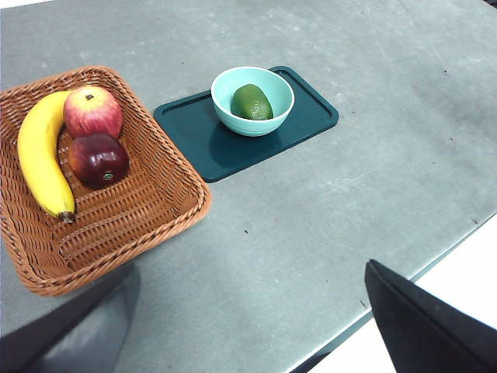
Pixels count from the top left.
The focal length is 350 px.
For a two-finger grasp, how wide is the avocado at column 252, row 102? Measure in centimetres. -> 5.5 centimetres.
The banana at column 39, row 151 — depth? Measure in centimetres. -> 40.7 centimetres.
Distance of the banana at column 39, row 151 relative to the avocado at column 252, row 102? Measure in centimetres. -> 27.4 centimetres.
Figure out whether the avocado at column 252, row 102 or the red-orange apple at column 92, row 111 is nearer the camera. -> The red-orange apple.
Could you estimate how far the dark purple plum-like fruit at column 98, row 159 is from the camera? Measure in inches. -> 15.7 inches.
